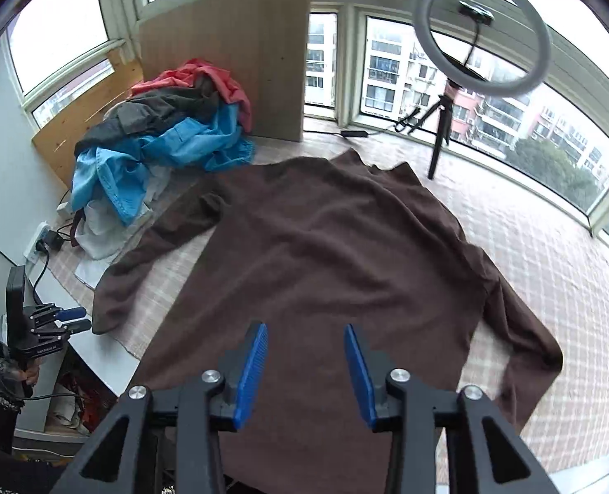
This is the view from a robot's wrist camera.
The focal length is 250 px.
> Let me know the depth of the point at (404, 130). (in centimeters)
roughly 57.3 cm
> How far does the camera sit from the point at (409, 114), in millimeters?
roughly 557 mm
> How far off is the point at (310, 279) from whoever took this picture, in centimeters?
roughly 35.5 cm
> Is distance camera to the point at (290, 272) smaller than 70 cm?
yes
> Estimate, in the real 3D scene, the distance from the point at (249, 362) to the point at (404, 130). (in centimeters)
roughly 66.0 cm
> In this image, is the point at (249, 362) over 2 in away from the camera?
yes
